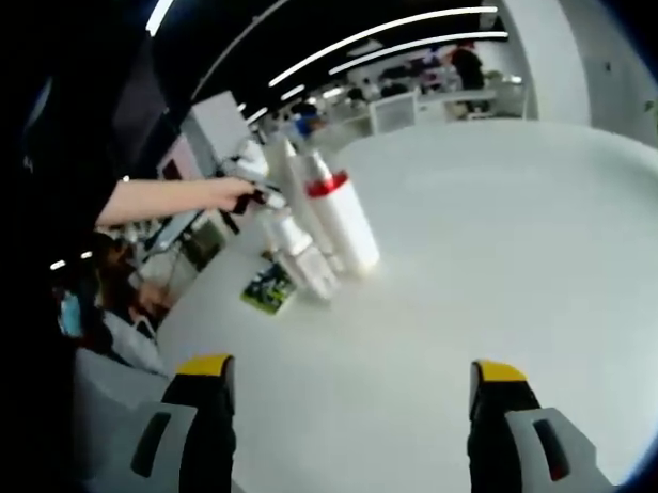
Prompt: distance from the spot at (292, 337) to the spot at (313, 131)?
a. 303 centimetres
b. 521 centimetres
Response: a

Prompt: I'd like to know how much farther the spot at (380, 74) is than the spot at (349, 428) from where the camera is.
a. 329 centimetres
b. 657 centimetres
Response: a

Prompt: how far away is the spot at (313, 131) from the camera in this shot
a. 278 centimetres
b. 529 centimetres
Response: a

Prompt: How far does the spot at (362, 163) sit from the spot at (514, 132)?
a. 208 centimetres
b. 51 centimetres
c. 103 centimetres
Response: b

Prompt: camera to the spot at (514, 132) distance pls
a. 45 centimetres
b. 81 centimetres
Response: a

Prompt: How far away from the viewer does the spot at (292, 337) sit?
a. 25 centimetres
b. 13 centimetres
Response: a

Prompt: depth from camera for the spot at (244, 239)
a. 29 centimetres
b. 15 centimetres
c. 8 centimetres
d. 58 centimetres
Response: d

